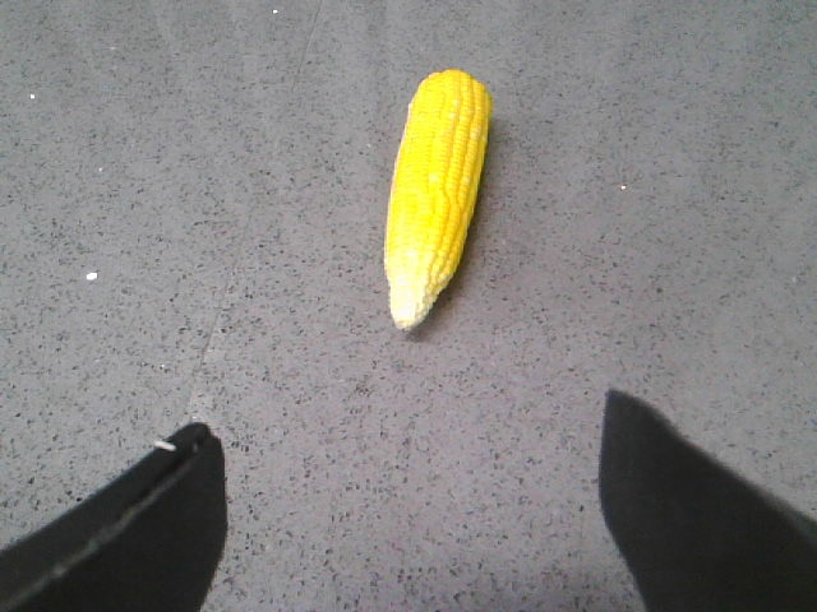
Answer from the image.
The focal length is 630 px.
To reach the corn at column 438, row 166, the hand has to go right.
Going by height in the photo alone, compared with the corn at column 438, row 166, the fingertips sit lower.
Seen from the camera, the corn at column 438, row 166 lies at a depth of 342 millimetres.
